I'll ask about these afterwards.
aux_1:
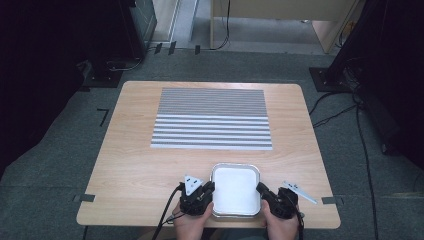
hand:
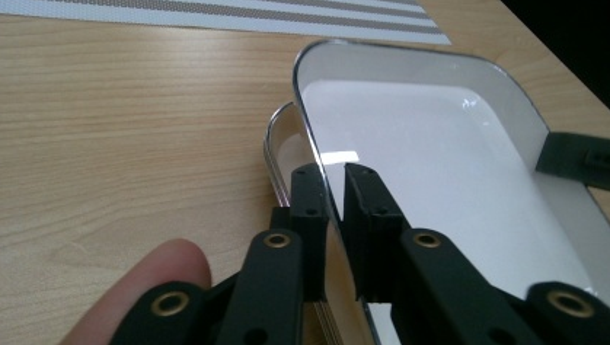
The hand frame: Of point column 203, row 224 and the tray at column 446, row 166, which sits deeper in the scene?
The tray at column 446, row 166
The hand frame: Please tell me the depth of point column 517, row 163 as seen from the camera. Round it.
0.18 m
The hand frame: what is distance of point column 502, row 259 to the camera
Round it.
0.15 m
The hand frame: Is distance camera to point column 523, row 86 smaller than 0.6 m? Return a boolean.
True
